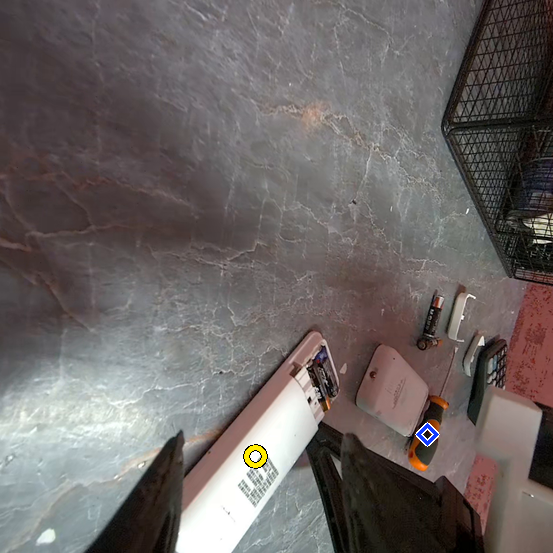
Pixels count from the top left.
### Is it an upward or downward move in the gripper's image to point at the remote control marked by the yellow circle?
down

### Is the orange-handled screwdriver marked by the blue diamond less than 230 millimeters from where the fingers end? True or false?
False.

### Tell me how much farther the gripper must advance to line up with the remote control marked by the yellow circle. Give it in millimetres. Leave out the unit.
48

